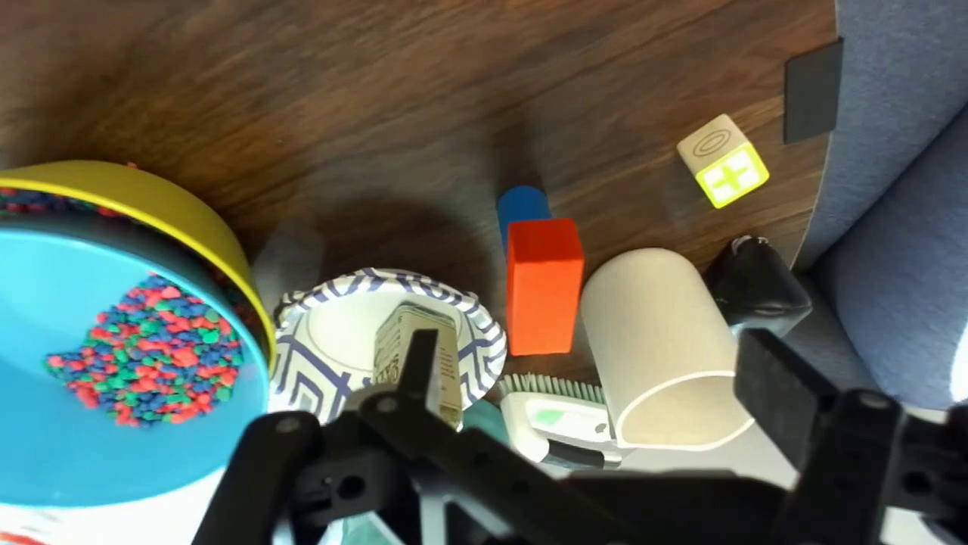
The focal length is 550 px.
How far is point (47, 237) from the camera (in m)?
0.202
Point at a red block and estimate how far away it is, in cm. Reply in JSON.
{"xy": [544, 296], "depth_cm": 23.7}
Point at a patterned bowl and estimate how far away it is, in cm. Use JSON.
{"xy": [485, 333], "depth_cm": 33.0}
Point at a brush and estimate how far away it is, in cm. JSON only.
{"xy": [560, 416], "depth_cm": 42.6}
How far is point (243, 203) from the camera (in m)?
0.299
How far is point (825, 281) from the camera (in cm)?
129.2
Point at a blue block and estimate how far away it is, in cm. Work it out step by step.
Position in the image: (522, 204)
Edges: (499, 226), (544, 194)
Apparent span = sqrt((544 - 499)^2 + (226 - 194)^2) = 55 px
Real span: about 3.1 cm
Depth = focal length * real span / apparent span = 550 * 3.1 / 55 = 31.0 cm
